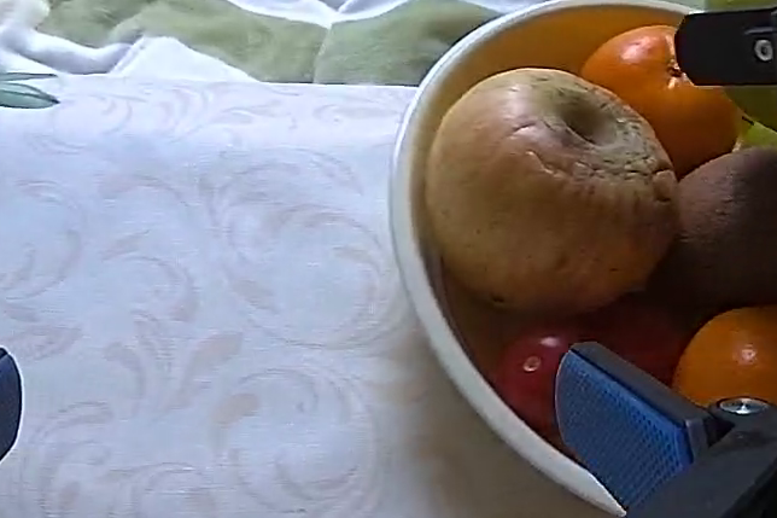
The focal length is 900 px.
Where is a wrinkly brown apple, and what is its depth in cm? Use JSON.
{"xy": [545, 184], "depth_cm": 21.4}
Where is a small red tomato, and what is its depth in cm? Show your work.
Location: (526, 374)
Endpoints: (520, 417), (540, 330)
Apparent size = sqrt((540 - 520)**2 + (417 - 330)**2) = 89 px
True size ~ 2.2 cm
Distance from the camera = focal length * true size / apparent size = 900 * 2.2 / 89 = 22.2 cm
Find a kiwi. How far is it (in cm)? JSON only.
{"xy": [754, 211], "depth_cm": 22.2}
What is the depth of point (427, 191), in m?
0.245
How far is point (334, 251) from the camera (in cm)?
27.6
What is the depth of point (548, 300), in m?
0.224
